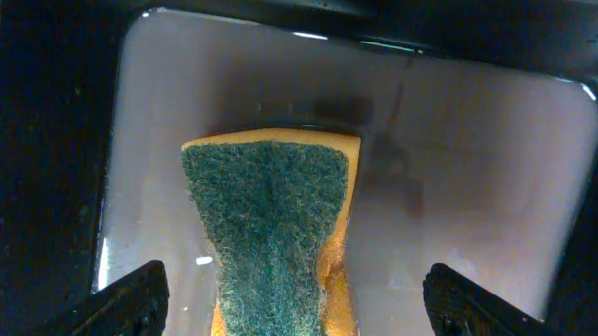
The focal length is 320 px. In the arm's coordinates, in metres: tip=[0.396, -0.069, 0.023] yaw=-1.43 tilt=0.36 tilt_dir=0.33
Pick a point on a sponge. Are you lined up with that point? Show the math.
Sponge: pixel (270, 176)
Where the gripper would land: (293, 279)
Offset right in the picture ≈ -0.007 m
Offset up in the picture ≈ 0.031 m
Picture right, in the arm's axes = (cos(yaw), sin(yaw)) = (cos(-1.43), sin(-1.43)) = (0.140, -0.990)
Picture up, in the arm's axes = (-sin(yaw), cos(yaw)) = (0.990, 0.140)
Move = offset right · picture right + offset up · picture up = -0.007 · (0.140, -0.990) + 0.031 · (0.990, 0.140) = (0.030, 0.011) m
New position = tip + move = (0.396, -0.069) + (0.030, 0.011) = (0.426, -0.058) m
Length of the move = √(0.030² + 0.011²) = 0.032 m
Lined up (within 0.02 m)? 0.032 ≥ 0.02, so no
